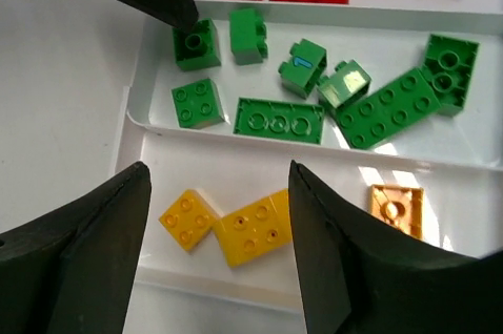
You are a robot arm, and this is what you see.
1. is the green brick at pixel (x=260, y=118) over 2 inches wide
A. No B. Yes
A.
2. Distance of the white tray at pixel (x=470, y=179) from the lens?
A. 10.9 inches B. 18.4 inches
A.
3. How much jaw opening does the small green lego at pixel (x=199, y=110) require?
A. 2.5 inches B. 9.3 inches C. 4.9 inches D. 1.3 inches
D.
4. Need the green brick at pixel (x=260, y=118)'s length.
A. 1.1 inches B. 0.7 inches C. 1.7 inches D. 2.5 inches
D.
